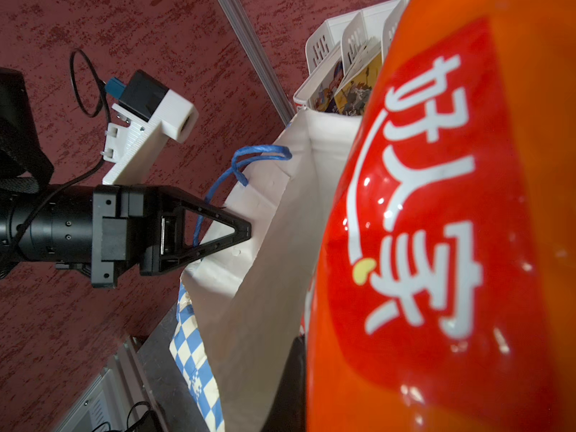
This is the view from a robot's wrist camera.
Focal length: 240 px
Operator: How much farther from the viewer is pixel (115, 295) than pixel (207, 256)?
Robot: 39.2 cm.
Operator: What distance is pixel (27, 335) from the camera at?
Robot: 52.5 cm.
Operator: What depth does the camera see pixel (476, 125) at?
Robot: 4.8 cm.
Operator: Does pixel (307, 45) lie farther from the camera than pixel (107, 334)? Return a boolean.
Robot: False
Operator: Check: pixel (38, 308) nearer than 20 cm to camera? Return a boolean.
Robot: False
